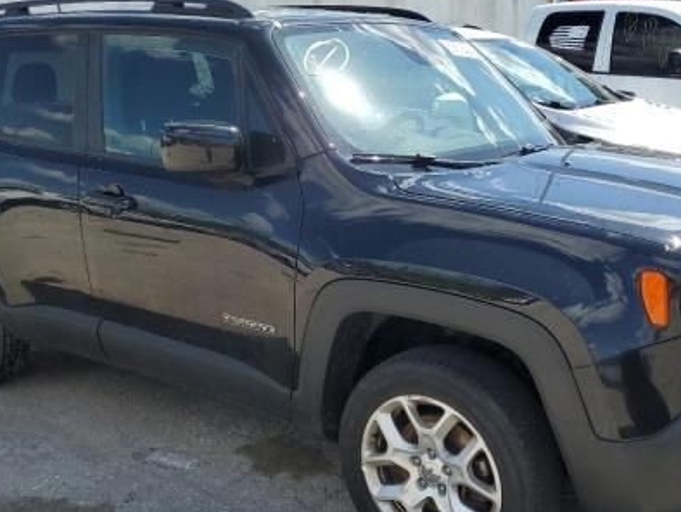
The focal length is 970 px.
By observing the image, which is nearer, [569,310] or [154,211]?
[569,310]

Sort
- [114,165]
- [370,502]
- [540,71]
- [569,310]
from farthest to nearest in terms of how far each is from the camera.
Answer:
[540,71]
[114,165]
[370,502]
[569,310]

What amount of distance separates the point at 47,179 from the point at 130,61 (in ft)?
2.13

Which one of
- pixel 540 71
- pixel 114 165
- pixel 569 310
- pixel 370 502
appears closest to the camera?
pixel 569 310

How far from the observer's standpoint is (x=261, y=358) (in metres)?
3.51

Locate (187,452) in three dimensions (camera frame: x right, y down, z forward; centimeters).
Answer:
(-66, 84, 417)

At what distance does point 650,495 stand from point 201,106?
2.13m

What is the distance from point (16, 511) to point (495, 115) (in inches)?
97.0

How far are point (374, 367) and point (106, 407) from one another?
74.4 inches

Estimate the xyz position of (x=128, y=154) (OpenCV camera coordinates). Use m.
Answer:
(-0.85, -0.41, 3.94)

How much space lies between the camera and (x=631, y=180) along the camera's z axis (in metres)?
3.31

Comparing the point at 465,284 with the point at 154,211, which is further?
the point at 154,211

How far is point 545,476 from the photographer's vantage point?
288cm

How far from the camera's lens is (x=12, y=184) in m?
4.37

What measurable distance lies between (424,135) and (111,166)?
1.28 meters

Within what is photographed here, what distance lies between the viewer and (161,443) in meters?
4.27

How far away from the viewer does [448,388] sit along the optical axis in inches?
116

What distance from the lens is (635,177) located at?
3.36m

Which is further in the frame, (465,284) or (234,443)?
(234,443)

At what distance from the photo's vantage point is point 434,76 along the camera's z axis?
3985mm

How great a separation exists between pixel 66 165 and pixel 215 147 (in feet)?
3.52

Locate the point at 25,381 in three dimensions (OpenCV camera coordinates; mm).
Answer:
(-1637, 651, 5073)

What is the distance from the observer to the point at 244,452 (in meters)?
4.16
